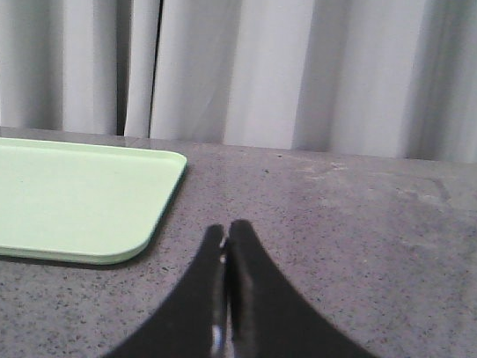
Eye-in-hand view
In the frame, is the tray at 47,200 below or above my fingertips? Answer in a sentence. In the frame, the tray at 47,200 is above the fingertips.
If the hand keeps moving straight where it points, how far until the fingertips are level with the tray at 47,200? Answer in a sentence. The approach-axis offset between the TCP and the tray at 47,200 is 0.29 m.
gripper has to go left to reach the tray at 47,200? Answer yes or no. yes
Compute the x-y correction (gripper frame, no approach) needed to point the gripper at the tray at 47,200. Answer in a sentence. In the tool frame, pointing the fingers straight at the tray at 47,200 calls for a shift of 0.19 m to the left and 0.15 m down.
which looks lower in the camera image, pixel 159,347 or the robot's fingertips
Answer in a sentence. In the camera image, pixel 159,347 appears lower than the robot's fingertips.
